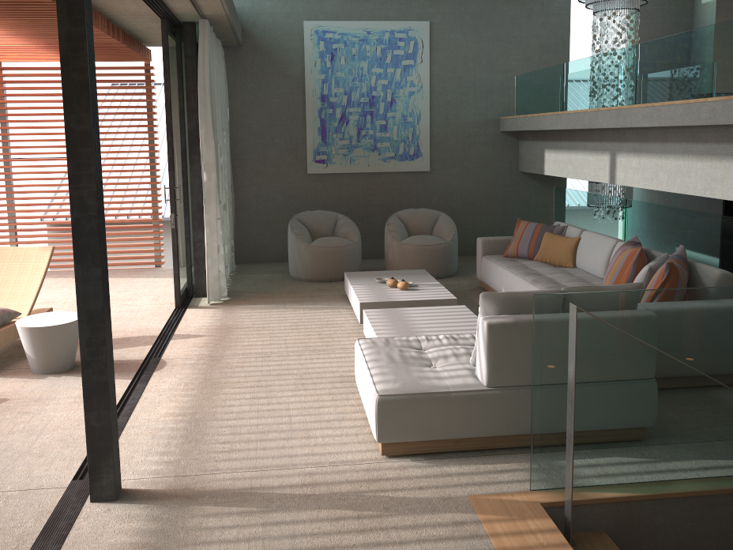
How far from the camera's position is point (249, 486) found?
3572mm

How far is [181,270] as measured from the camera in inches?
295

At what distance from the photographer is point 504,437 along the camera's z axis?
3.92 metres

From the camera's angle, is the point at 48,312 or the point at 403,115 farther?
the point at 403,115

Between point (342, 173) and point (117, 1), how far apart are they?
13.8 feet

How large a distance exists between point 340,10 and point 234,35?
1.79 metres

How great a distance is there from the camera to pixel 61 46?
301 cm

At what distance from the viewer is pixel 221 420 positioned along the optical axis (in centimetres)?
439

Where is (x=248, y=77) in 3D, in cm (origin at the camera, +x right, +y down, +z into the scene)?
(-159, -267, 923)

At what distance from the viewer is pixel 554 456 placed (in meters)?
3.49

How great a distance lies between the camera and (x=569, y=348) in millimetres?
3193

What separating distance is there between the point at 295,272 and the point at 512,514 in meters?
5.56

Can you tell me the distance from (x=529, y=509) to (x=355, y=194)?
22.4 ft

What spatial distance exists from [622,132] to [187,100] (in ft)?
14.7

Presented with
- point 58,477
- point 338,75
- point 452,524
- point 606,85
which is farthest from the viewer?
point 338,75

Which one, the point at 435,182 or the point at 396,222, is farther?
the point at 435,182

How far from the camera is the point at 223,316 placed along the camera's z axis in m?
6.87

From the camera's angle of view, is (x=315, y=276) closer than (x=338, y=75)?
Yes

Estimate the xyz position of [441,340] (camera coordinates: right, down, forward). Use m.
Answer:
(0.49, 0.42, 4.61)

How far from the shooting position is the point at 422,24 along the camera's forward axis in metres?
9.35

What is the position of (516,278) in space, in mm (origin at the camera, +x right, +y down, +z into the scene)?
(1424, 31, 6686)

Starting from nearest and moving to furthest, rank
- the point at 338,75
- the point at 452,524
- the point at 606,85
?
the point at 452,524, the point at 606,85, the point at 338,75

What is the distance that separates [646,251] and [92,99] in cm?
457
